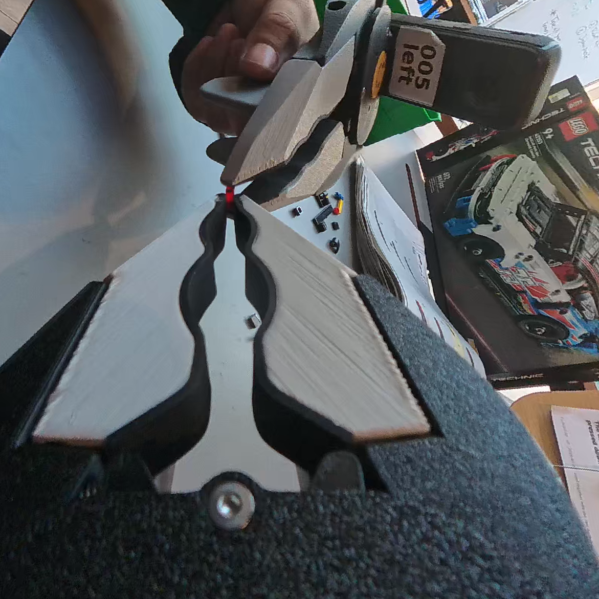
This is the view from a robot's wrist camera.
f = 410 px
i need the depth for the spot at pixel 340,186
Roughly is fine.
0.48 m.

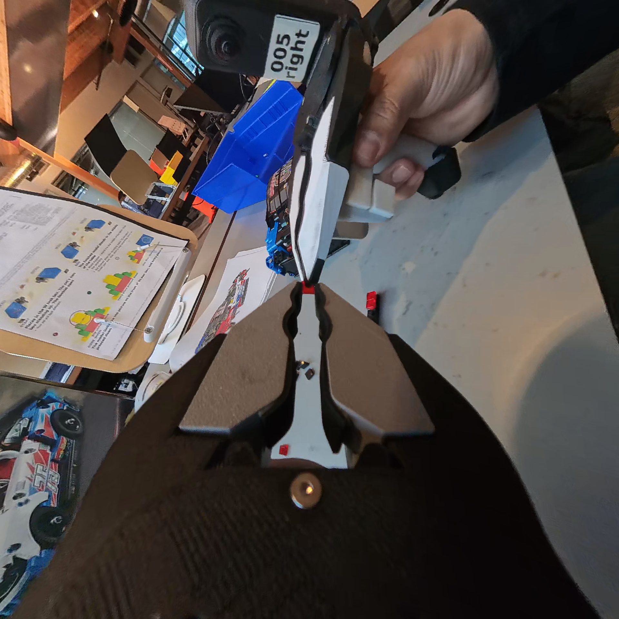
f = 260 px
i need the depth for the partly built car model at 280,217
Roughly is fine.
0.33 m.

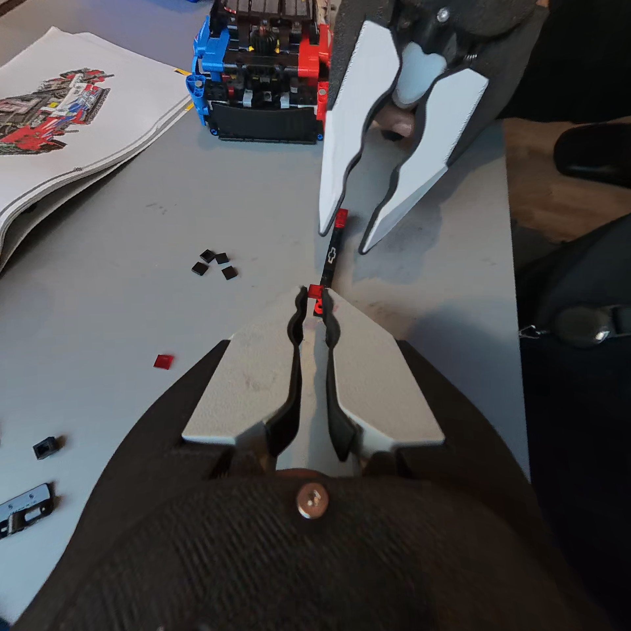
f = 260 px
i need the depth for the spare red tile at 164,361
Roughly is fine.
0.16 m.

